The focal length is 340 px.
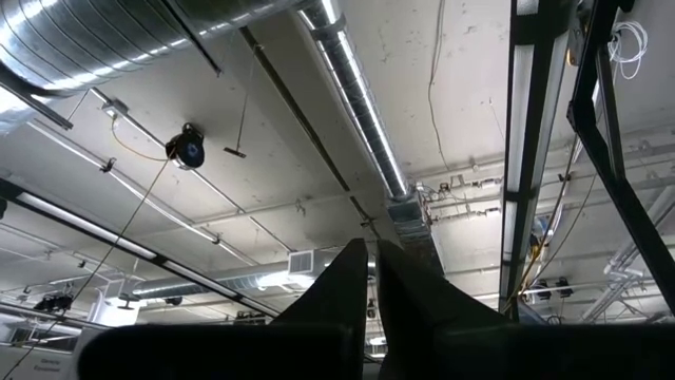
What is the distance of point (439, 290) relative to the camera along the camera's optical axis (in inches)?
2.75

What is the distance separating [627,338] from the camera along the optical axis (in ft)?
0.115

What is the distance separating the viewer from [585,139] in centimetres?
80.4

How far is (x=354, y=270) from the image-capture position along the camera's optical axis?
0.264ft

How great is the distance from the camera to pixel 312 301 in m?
0.066

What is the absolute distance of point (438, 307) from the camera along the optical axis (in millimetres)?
63

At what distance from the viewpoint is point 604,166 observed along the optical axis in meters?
0.753

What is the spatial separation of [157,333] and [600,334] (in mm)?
46

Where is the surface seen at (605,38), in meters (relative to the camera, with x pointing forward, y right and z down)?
(0.644, 0.506, -0.295)

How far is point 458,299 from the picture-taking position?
6.7 centimetres

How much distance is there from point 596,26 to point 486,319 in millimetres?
807

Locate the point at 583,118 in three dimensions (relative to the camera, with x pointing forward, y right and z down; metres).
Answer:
(0.813, 0.585, -0.179)

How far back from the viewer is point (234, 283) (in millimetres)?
3365

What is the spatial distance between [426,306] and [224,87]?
1.991 m

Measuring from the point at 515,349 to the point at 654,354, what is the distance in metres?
0.014

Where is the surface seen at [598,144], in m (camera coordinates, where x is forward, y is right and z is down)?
(0.785, 0.599, -0.114)
